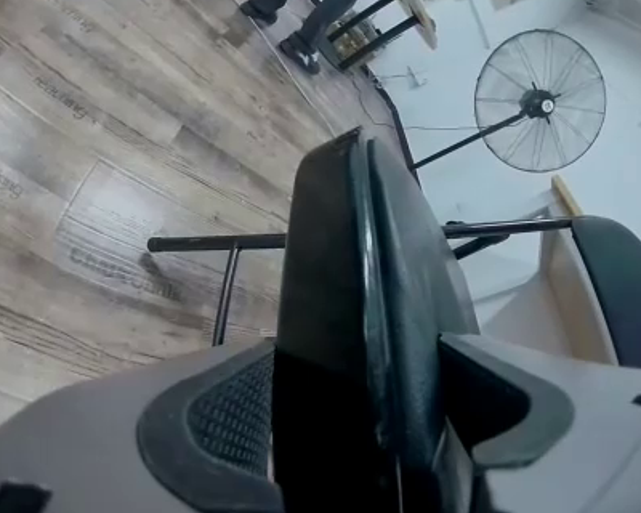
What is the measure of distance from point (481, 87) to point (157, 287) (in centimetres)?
150.0

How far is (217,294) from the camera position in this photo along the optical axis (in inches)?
19.13

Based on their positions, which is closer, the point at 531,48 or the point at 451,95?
the point at 531,48

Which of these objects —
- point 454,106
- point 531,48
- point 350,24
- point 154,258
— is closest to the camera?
point 154,258

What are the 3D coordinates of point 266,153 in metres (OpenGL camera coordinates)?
(-0.175, 0.319, -0.720)

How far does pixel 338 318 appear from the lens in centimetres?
7.8

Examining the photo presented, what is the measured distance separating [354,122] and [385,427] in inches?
66.40

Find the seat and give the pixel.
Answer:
[367, 303]

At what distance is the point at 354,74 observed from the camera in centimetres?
196.2

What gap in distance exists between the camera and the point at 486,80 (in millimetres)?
848

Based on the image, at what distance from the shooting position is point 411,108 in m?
2.481

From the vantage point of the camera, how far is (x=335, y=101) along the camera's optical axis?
4.298ft

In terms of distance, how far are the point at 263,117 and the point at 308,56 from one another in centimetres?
68.8

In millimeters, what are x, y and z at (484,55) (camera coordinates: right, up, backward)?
(1874, 2381, -1866)

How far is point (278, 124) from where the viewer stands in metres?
0.807

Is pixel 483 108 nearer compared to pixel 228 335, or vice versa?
pixel 228 335

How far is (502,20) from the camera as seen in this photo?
1.469 m

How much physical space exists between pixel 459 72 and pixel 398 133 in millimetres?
1116
